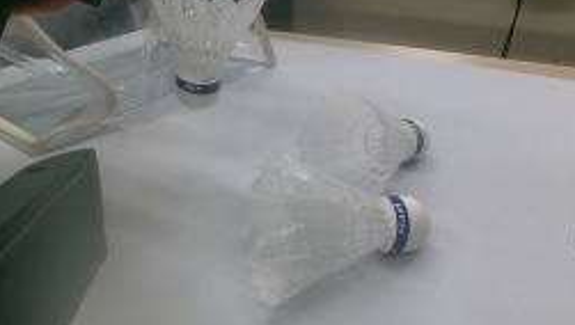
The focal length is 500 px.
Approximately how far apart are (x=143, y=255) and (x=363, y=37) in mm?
1618

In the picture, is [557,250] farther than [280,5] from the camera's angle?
No

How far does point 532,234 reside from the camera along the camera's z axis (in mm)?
234

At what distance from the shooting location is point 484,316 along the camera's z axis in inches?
7.60

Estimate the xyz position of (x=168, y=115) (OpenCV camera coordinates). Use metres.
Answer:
(-0.097, -0.039, 0.405)

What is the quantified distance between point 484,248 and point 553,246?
31 mm

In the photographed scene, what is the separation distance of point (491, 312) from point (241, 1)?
0.606ft

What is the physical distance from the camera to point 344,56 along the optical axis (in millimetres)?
516

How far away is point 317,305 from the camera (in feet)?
0.675

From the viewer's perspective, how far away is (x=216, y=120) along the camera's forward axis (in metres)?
0.388

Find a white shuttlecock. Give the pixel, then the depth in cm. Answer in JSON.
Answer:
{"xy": [202, 30], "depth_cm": 25.5}

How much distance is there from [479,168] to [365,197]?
0.110m

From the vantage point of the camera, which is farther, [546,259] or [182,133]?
[182,133]

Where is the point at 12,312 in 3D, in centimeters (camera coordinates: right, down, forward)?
(-3.3, 1.8, 6.2)

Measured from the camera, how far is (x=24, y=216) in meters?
0.066

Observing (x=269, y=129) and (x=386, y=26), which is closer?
(x=269, y=129)

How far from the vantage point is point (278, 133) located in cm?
35.6

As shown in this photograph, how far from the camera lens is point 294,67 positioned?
492 millimetres
